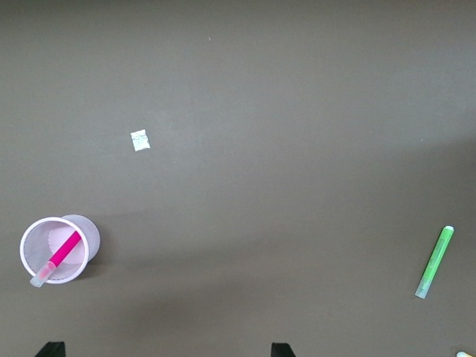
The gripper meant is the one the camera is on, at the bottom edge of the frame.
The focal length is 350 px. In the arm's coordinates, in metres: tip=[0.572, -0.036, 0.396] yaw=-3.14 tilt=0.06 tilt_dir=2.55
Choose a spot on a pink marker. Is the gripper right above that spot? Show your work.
Pink marker: at (60, 255)
Going straight down, the gripper lands at: (173, 227)
Error right in the picture ≈ -0.156 m
Error up in the picture ≈ -0.023 m
Picture right, in the arm's axes = (cos(yaw), sin(yaw)) = (cos(-3.14), sin(-3.14)) = (-1.000, -0.002)
Picture up, in the arm's axes = (-sin(yaw), cos(yaw)) = (0.002, -1.000)
Move = error right * picture right + error up * picture up = -0.156 * (-1.000, -0.002) + (-0.023) * (0.002, -1.000) = (0.156, 0.023) m
Target = tip + move = (0.572, -0.036) + (0.156, 0.023) = (0.728, -0.013) m
Distance to move = sqrt(0.156^2 + 0.023^2) = 0.158 m
Lined up (within 0.02 m)? 0.158 >= 0.02, so no
